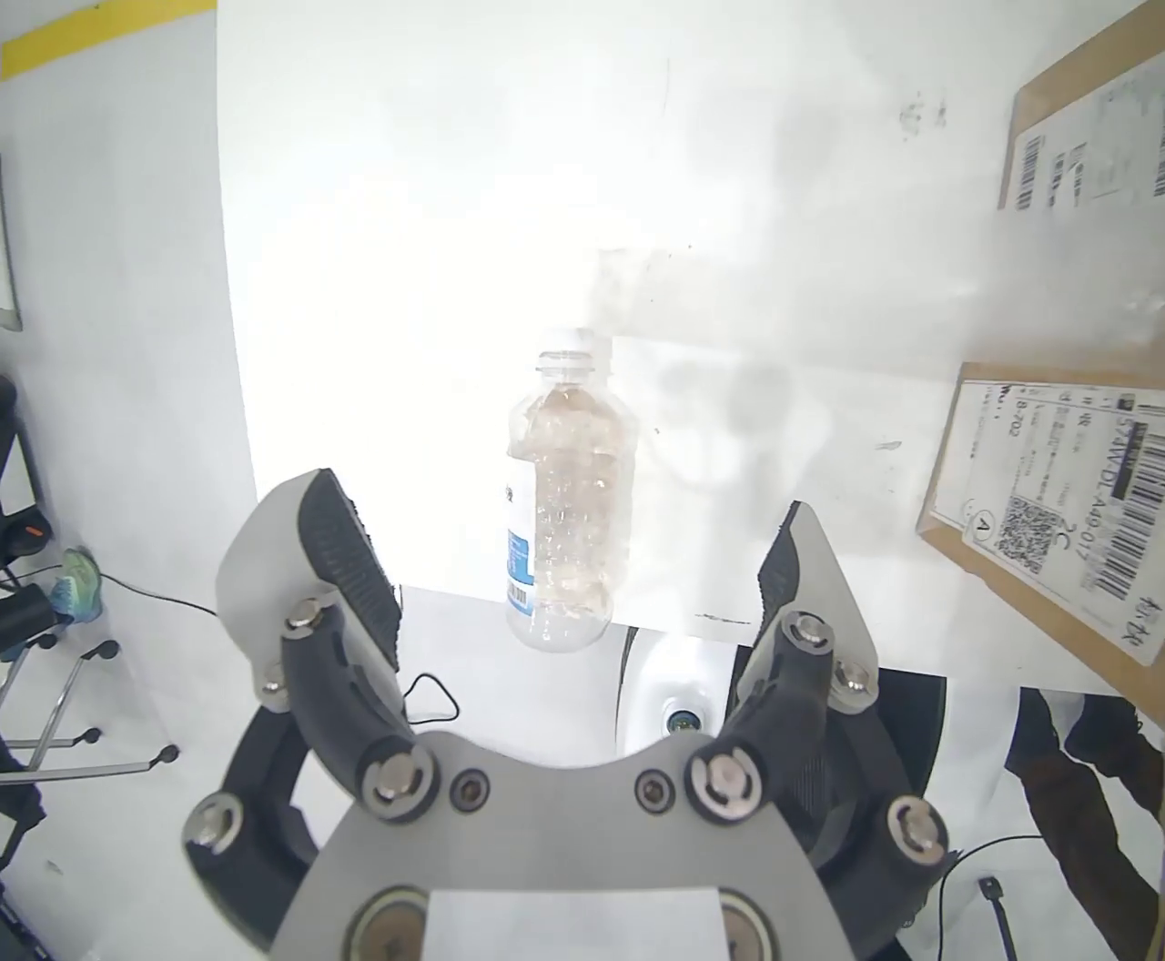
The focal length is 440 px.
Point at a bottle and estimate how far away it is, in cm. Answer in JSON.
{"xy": [568, 489], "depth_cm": 20.5}
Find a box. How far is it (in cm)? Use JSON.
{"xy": [1045, 495], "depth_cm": 16.2}
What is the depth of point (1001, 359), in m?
0.216
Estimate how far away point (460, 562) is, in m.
0.315
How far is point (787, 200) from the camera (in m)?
0.217
